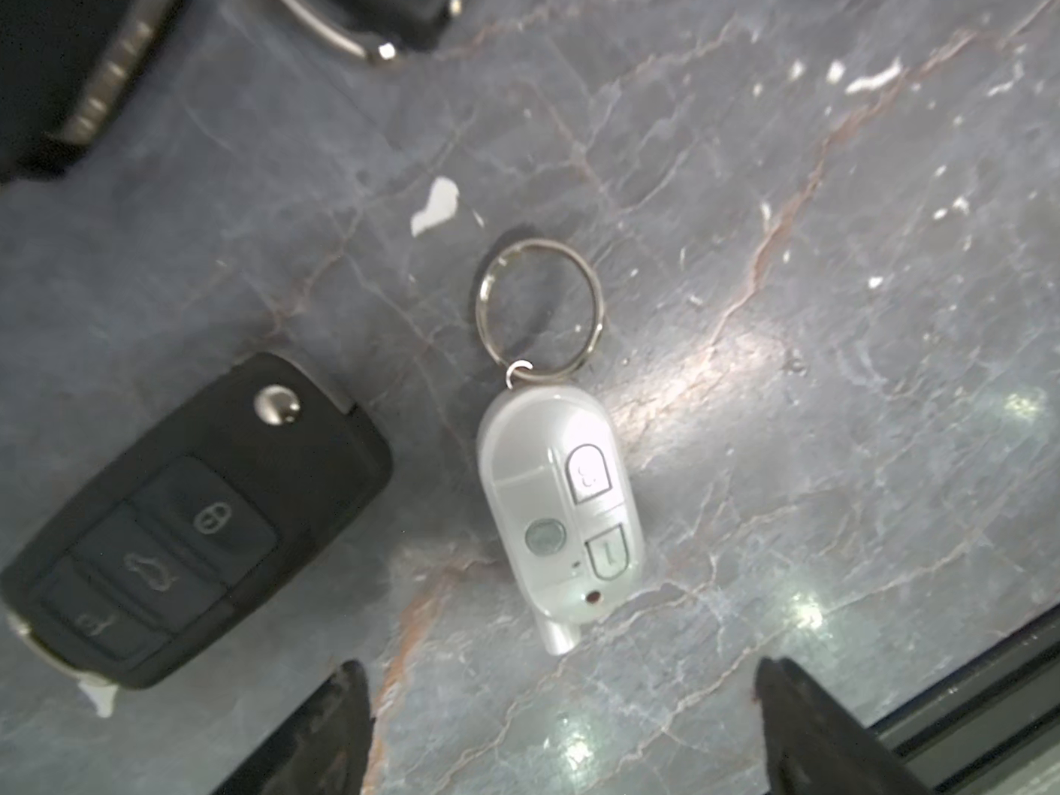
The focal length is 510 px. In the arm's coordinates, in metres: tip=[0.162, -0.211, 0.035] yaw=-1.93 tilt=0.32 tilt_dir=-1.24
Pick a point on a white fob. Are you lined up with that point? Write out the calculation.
White fob: at (563, 518)
Going straight down, the gripper lands at: (543, 616)
Gap right in the image ~ 0.004 m
Gap up in the image ~ 0.023 m
Image right, in the arm's axes = (cos(yaw), sin(yaw)) = (cos(-1.93), sin(-1.93)) = (-0.352, -0.936)
Image up, in the arm's axes = (-sin(yaw), cos(yaw)) = (0.936, -0.352)
Move = gap right * image right + gap up * image up = 0.004 * (-0.352, -0.936) + 0.023 * (0.936, -0.352) = (0.020, -0.012) m
Goal = tip + move = (0.162, -0.211) + (0.020, -0.012) = (0.182, -0.223) m
Distance to move = sqrt(0.020**2 + (-0.012)**2) = 0.023 m
Lined up (within 0.02 m)? 0.023 >= 0.02, so no
